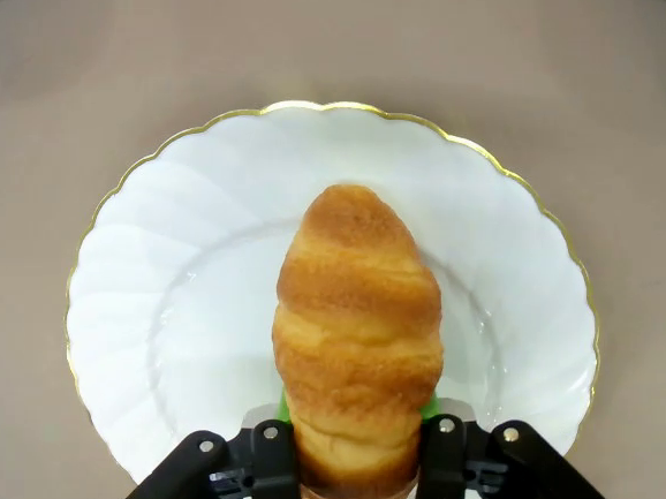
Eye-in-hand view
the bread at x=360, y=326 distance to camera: 102 mm.
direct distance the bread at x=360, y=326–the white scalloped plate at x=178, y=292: 76 mm.
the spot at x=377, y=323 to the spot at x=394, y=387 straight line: 17 mm.
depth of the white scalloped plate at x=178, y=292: 144 mm.
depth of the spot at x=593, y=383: 150 mm.
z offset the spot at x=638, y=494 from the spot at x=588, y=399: 30 mm.
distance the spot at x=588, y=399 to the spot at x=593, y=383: 17 mm.
